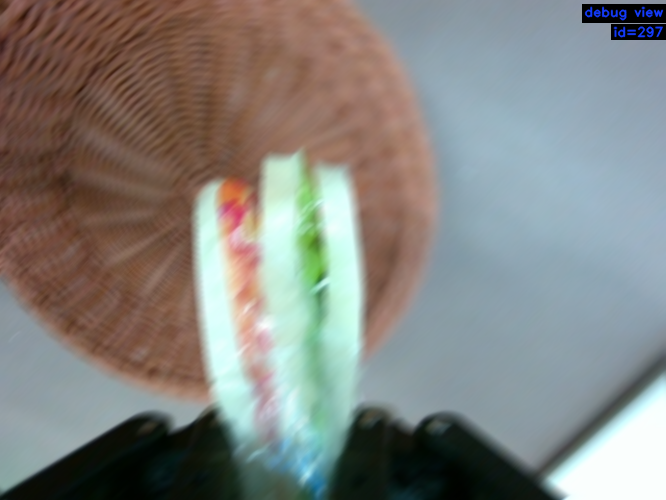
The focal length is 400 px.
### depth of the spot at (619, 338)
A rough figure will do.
320 millimetres

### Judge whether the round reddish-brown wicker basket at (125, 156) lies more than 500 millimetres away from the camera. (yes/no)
No

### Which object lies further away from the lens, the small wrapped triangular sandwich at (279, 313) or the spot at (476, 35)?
The spot at (476, 35)

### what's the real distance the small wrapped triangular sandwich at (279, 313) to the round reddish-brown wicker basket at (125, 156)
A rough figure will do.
228 millimetres

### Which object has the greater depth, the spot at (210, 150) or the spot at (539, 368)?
The spot at (539, 368)

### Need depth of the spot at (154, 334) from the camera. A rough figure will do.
314 millimetres

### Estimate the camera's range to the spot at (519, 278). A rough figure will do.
307 millimetres

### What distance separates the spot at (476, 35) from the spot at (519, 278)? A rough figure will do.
173 millimetres

